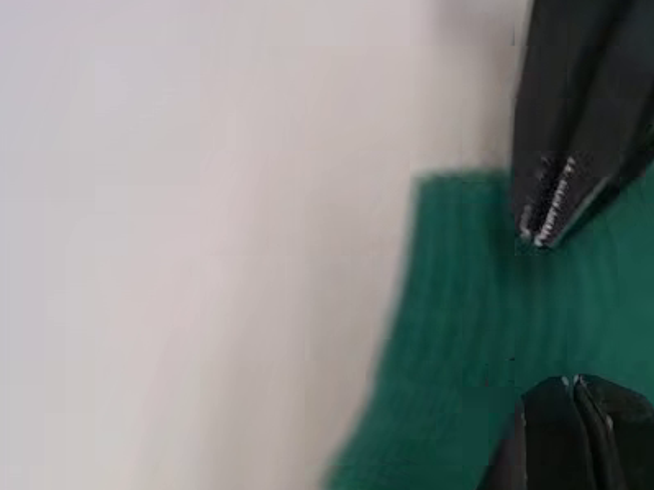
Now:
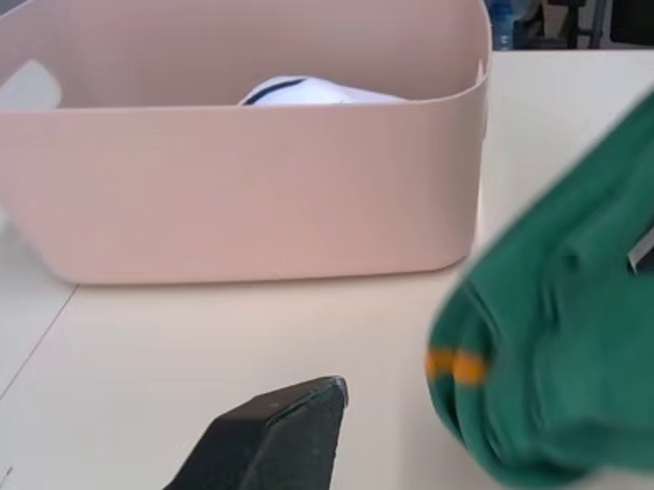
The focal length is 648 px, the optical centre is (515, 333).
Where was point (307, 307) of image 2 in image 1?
out of view
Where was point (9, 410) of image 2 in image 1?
out of view
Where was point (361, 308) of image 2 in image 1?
out of view
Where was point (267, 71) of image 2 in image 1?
out of view
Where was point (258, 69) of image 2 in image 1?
out of view
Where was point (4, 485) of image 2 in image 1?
out of view
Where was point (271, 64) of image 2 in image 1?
out of view
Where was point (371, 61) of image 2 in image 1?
out of view
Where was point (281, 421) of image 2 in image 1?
on the gripper
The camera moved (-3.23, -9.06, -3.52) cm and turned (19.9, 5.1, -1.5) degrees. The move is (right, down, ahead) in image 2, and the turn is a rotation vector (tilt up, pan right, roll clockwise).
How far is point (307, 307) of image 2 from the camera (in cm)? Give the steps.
Same point in image 1: out of view, so can't triangulate
Estimated depth ≈ 33.6 cm
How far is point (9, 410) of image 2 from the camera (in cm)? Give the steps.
Same point in image 1: out of view, so can't triangulate
Estimated depth ≈ 29.3 cm
